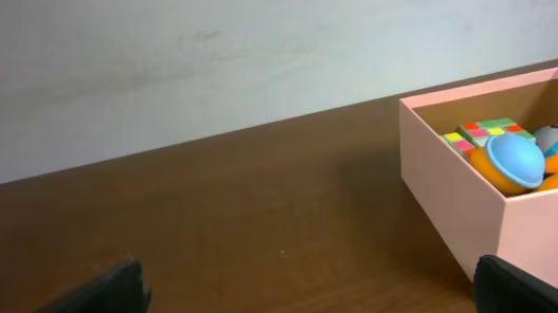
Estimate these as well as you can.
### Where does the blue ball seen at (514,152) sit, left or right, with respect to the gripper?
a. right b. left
a.

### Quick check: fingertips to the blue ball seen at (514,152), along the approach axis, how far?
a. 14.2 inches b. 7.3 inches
b.

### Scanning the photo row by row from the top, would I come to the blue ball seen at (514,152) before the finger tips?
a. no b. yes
b.

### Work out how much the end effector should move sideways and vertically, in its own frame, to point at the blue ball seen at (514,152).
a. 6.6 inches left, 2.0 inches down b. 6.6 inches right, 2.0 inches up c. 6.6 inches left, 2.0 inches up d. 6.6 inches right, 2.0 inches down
d.

